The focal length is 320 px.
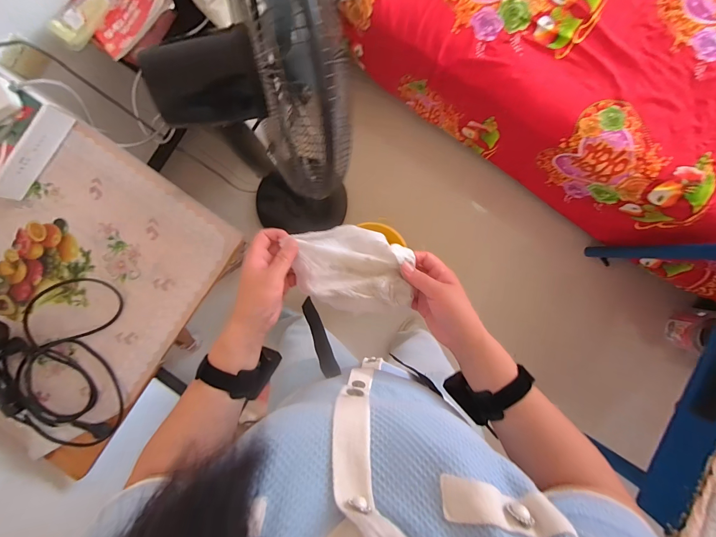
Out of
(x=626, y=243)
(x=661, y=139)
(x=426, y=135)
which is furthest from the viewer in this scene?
(x=426, y=135)

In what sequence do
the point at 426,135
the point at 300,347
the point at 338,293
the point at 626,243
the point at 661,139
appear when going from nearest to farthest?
the point at 338,293 → the point at 300,347 → the point at 661,139 → the point at 626,243 → the point at 426,135

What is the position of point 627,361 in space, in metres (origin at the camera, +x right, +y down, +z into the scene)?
(1.061, 0.366, 1.259)

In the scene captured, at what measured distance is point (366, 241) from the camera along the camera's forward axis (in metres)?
0.42

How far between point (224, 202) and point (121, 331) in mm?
639

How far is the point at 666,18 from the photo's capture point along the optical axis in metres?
0.88

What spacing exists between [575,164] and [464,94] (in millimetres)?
392

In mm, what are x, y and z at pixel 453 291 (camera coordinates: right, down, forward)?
(113, 28, 381)

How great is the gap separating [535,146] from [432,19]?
0.48 metres

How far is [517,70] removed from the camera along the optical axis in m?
0.87

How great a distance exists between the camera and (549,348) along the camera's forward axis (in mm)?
1463

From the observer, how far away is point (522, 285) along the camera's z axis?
1456mm

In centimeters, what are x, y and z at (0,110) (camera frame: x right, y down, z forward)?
(-69.1, -30.6, 61.7)

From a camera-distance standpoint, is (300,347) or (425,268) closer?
(425,268)

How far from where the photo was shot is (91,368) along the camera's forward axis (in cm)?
71.9

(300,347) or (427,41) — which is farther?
(427,41)

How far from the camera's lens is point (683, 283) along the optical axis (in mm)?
1120

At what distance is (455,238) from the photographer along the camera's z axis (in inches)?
56.42

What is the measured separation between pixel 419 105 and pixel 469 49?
0.872ft

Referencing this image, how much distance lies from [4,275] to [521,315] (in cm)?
175.2

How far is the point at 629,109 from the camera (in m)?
0.87

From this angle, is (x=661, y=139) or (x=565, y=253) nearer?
(x=661, y=139)

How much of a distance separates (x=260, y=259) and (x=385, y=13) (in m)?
0.85
